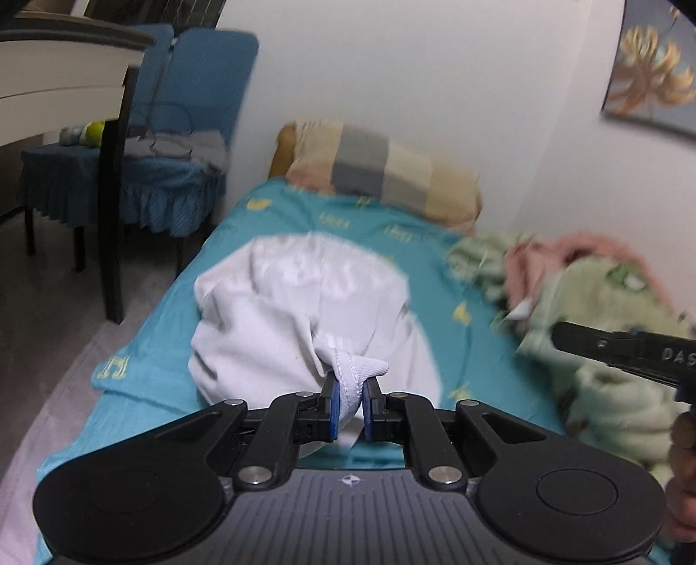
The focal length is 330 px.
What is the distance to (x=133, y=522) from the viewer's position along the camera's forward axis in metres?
0.04

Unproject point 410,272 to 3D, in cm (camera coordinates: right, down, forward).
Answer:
(12.6, -6.6, 67.5)

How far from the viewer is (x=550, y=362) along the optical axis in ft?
1.51

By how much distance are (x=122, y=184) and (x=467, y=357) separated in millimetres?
1045

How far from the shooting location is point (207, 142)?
1007mm

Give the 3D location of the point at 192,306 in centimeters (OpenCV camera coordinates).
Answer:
(-19.8, 0.3, 37.8)

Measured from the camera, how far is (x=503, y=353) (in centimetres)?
54.6

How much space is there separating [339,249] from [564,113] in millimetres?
1451

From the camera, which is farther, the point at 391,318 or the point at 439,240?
the point at 439,240

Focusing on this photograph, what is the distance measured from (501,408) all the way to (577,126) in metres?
1.34

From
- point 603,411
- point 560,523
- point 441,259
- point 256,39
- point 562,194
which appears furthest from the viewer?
point 562,194

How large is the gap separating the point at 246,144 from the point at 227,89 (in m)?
0.26

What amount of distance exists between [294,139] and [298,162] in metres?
0.13

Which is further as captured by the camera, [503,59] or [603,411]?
[503,59]

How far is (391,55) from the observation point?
3.296 ft

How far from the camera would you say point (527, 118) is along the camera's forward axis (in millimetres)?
1139

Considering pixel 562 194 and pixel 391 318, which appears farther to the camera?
pixel 562 194

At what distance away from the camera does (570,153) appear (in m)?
1.05

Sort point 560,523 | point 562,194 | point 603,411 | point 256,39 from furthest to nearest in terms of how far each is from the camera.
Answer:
point 562,194
point 256,39
point 603,411
point 560,523

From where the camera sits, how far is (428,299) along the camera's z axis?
0.59 metres

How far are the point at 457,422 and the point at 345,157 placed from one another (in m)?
1.05

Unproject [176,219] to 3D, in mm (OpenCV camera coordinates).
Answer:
(-547, -266, 899)

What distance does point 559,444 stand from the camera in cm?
6.3
